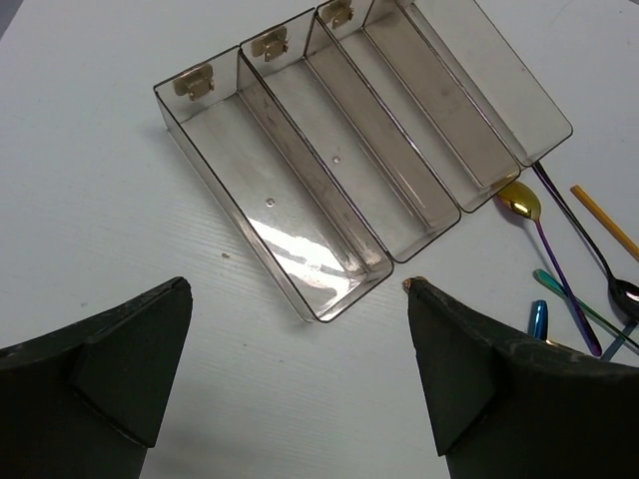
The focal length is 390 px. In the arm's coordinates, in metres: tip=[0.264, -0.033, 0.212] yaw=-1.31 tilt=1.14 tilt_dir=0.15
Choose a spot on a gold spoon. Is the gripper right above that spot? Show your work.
Gold spoon: at (517, 197)
Spot straight below the gripper: (252, 317)
Offset right in the image: about 0.266 m
Offset up in the image: about 0.126 m
Image right, in the arm's axes = (cos(yaw), sin(yaw)) = (cos(-1.31), sin(-1.31)) = (0.258, -0.966)
Image up, in the arm's axes = (-sin(yaw), cos(yaw)) = (0.966, 0.258)
Move = offset right * image right + offset up * image up = 0.266 * (0.258, -0.966) + 0.126 * (0.966, 0.258) = (0.190, -0.224) m
New position = tip + move = (0.264, -0.033) + (0.190, -0.224) = (0.454, -0.257) m
Length of the move = sqrt(0.190^2 + (-0.224)^2) = 0.294 m
Lined up (within 0.02 m)? 0.294 >= 0.02, so no
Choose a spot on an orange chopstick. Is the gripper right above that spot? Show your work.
Orange chopstick: at (577, 190)
Spot straight below the gripper: (252, 317)
Offset right in the image: about 0.352 m
Offset up in the image: about 0.143 m
Image right, in the arm's axes = (cos(yaw), sin(yaw)) = (cos(-1.31), sin(-1.31)) = (0.258, -0.966)
Image up, in the arm's axes = (-sin(yaw), cos(yaw)) = (0.966, 0.258)
Move = offset right * image right + offset up * image up = 0.352 * (0.258, -0.966) + 0.143 * (0.966, 0.258) = (0.229, -0.303) m
New position = tip + move = (0.264, -0.033) + (0.229, -0.303) = (0.493, -0.336) m
Length of the move = sqrt(0.229^2 + (-0.303)^2) = 0.380 m
Lined up (within 0.02 m)? 0.380 >= 0.02, so no
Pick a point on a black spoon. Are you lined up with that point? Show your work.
Black spoon: at (624, 293)
Spot straight below the gripper: (252, 317)
Offset right in the image: about 0.388 m
Offset up in the image: about 0.028 m
Image right, in the arm's axes = (cos(yaw), sin(yaw)) = (cos(-1.31), sin(-1.31)) = (0.258, -0.966)
Image up, in the arm's axes = (-sin(yaw), cos(yaw)) = (0.966, 0.258)
Move = offset right * image right + offset up * image up = 0.388 * (0.258, -0.966) + 0.028 * (0.966, 0.258) = (0.127, -0.368) m
New position = tip + move = (0.264, -0.033) + (0.127, -0.368) = (0.391, -0.401) m
Length of the move = sqrt(0.127^2 + (-0.368)^2) = 0.389 m
Lined up (within 0.02 m)? 0.389 >= 0.02, so no
